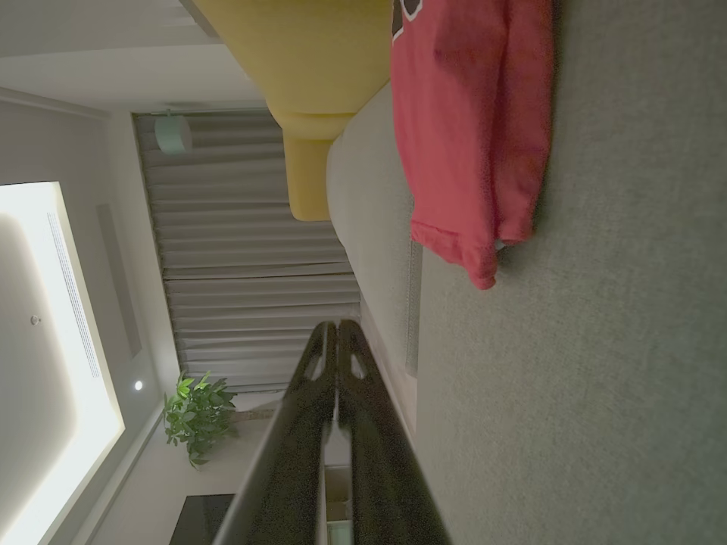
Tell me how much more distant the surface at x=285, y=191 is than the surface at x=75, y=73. 6.0 ft
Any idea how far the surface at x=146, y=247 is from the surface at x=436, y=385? 12.8 ft
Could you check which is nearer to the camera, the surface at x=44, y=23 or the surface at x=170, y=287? the surface at x=44, y=23
